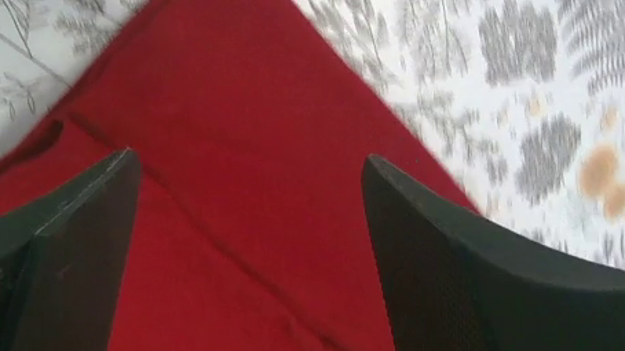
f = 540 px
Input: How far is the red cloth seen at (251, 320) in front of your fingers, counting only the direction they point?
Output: 14 mm
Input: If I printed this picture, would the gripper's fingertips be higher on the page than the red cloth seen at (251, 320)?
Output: yes
